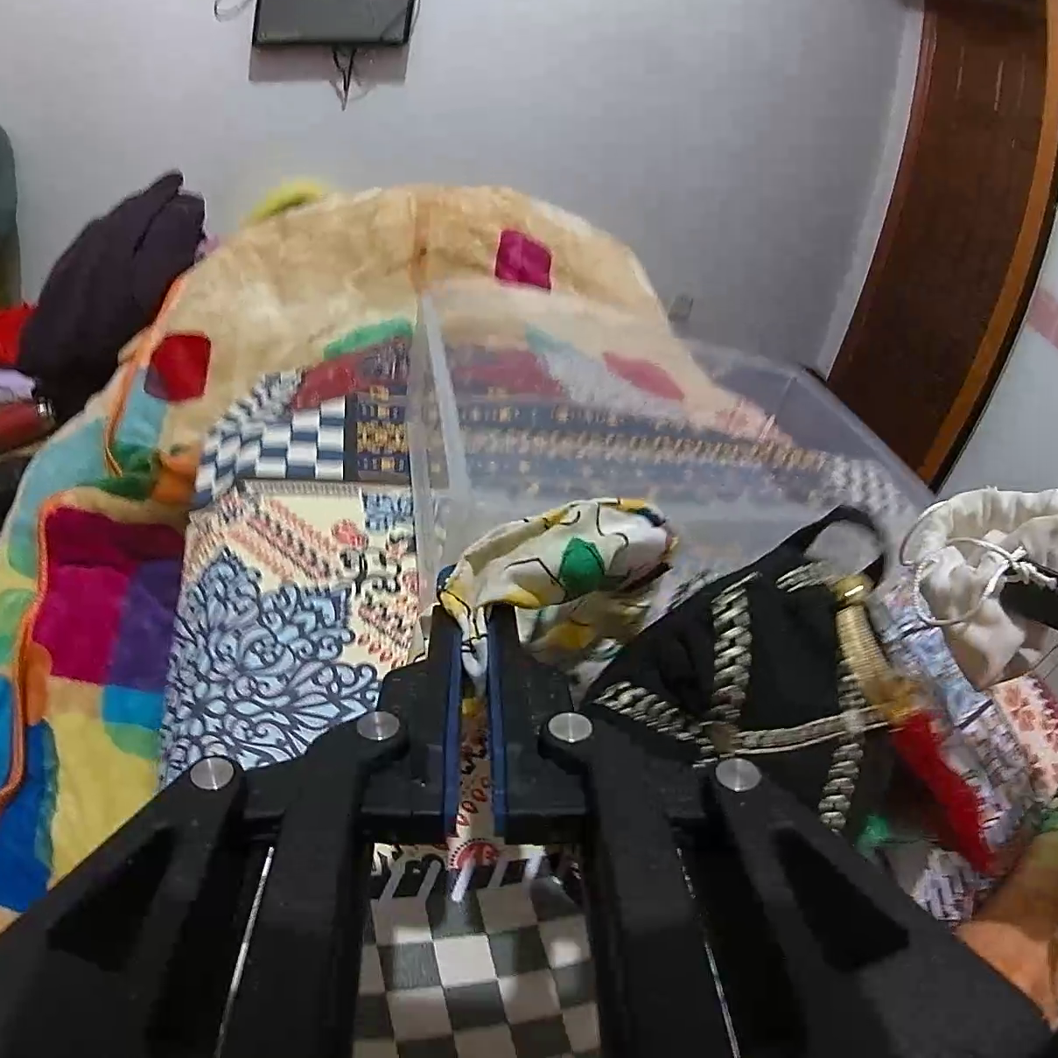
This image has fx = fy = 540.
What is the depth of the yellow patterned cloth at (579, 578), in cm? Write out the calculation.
Actual span ~ 5.2 cm
Opposite edges: (455, 620), (672, 548)
Apparent span = sqrt((672 - 455)**2 + (620 - 548)**2) = 229 px
Depth = focal length * actual span / apparent span = 540 * 5.2 / 229 = 12.3 cm
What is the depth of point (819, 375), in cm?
208.6
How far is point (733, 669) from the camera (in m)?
0.119
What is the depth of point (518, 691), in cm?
8.8
